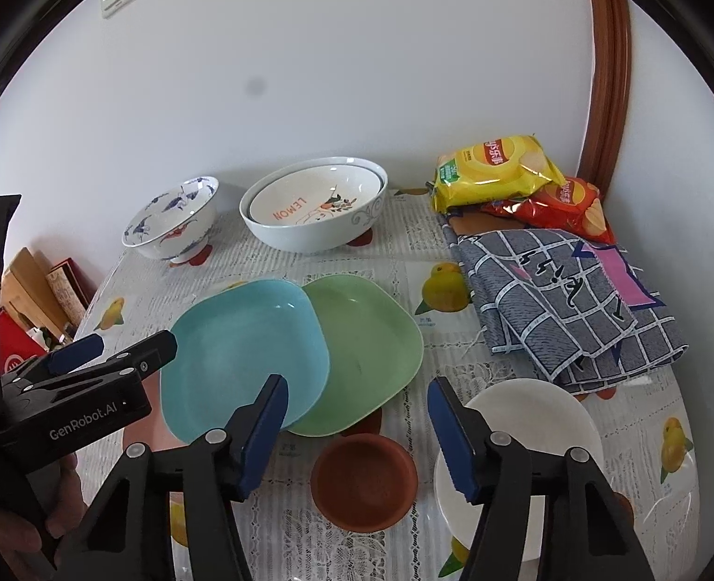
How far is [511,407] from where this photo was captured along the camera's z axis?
0.547 ft

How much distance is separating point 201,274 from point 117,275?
0.790 feet

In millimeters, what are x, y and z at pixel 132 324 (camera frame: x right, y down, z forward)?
(-321, 43, 317)

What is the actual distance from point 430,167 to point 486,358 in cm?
35.2

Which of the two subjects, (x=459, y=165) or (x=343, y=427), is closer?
(x=343, y=427)

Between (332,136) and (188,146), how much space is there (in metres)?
0.258

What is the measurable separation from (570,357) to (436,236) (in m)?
0.242

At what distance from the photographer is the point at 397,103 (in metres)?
0.381

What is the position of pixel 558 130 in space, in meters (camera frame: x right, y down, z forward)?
(0.378, -0.311, 0.380)

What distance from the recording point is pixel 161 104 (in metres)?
0.332

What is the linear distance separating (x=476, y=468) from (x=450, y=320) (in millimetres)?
224

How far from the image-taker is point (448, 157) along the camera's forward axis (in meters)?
0.373

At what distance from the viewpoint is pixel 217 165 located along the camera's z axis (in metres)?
0.432

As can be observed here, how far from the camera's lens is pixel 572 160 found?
418 mm

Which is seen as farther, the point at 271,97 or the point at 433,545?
the point at 271,97

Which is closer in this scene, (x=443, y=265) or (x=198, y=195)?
(x=443, y=265)

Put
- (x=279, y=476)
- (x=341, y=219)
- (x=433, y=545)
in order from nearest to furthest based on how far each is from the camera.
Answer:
(x=433, y=545) → (x=279, y=476) → (x=341, y=219)

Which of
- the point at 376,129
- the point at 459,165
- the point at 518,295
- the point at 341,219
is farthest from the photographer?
the point at 376,129

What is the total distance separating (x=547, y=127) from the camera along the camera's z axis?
0.381 m

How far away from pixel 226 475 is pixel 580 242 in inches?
14.89

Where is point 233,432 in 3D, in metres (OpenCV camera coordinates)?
(-0.037, 0.042, 0.073)

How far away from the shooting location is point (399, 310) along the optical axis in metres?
0.255

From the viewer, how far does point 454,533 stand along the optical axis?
0.346ft
